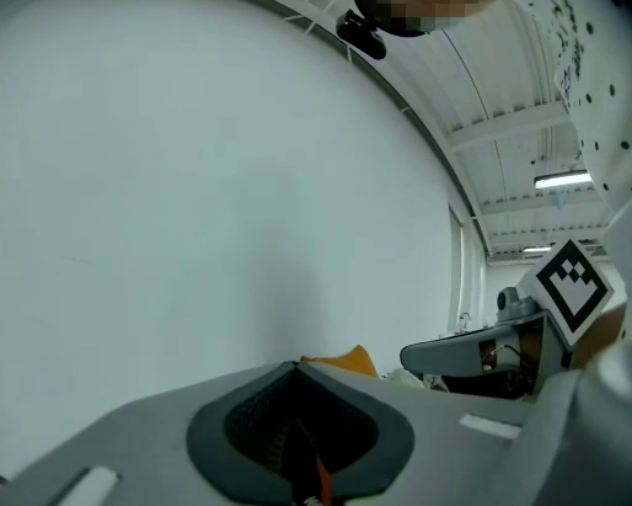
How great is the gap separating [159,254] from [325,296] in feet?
1.690

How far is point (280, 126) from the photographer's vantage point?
600 millimetres

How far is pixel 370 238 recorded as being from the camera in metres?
0.838

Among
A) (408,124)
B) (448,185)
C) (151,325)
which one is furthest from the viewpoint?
(448,185)

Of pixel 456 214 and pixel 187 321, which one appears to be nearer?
pixel 187 321

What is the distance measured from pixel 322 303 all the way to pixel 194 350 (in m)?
0.423

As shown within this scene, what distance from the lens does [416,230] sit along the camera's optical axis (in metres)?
1.173

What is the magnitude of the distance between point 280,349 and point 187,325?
280 mm

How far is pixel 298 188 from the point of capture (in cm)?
61.4

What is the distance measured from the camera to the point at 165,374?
29.9 centimetres

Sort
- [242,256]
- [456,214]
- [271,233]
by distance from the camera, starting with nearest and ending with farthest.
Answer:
[242,256], [271,233], [456,214]

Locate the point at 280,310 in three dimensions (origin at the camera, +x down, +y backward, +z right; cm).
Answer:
(17.2, -52.4, -10.3)

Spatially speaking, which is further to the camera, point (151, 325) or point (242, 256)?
point (242, 256)

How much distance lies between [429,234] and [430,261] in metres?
0.205

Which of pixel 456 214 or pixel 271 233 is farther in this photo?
pixel 456 214

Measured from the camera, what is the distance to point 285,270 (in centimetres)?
55.1

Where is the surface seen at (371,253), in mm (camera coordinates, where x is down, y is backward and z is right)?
(-2, -832, 253)

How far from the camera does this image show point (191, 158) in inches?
15.97

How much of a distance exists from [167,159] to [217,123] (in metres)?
0.190

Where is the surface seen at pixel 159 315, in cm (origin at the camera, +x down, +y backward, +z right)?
(13.7, -32.1, -35.6)

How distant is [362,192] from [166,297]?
2.729 ft

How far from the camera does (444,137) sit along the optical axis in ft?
5.036

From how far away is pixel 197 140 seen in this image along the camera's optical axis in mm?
418
